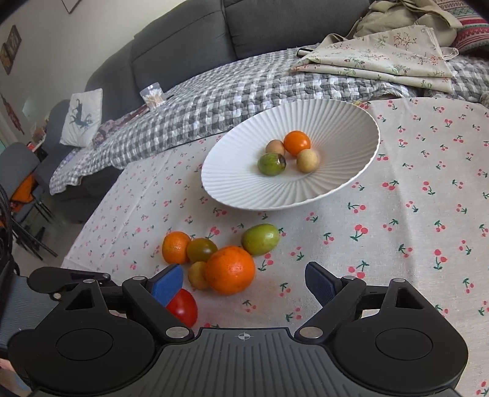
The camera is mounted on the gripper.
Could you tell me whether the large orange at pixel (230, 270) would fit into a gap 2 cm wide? no
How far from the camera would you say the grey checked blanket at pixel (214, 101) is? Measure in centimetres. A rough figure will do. about 43 cm
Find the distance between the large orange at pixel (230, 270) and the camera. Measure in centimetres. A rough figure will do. about 17 cm
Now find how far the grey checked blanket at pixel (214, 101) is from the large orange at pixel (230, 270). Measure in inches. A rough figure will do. about 15 in
